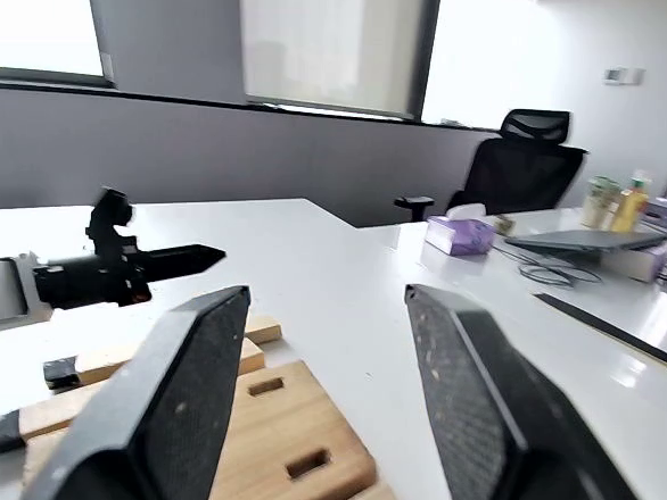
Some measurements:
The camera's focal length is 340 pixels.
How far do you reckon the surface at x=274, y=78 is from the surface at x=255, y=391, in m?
roughly 1.585m

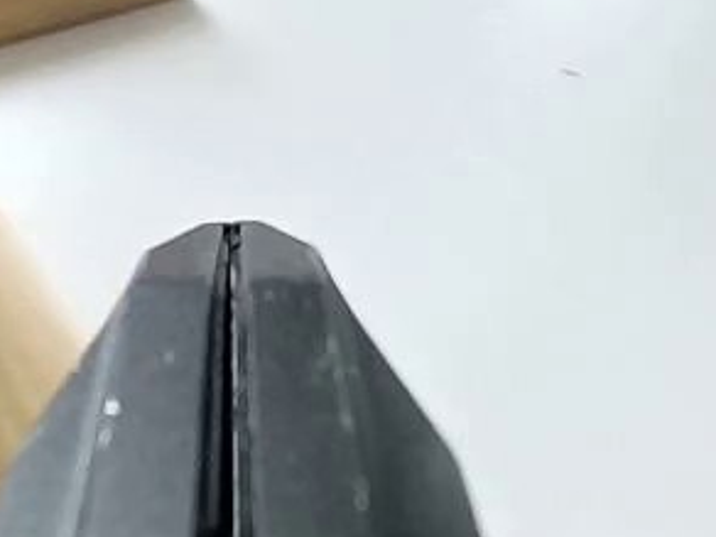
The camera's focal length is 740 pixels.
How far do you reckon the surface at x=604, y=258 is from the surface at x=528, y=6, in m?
roughly 0.124m

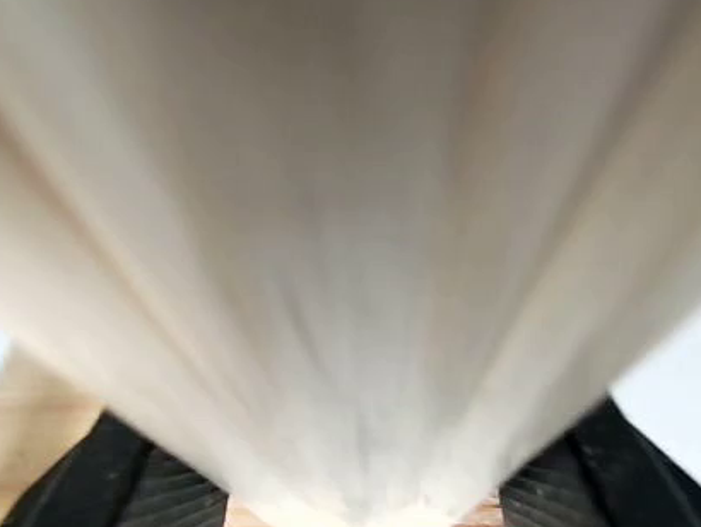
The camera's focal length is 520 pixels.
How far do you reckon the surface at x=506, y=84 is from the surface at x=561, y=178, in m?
roughly 0.009m

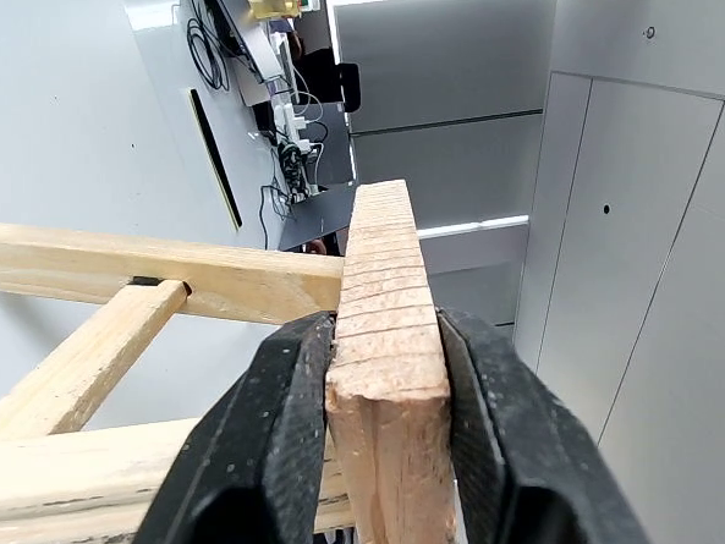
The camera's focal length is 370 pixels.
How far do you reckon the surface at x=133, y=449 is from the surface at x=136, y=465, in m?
roughly 0.006m

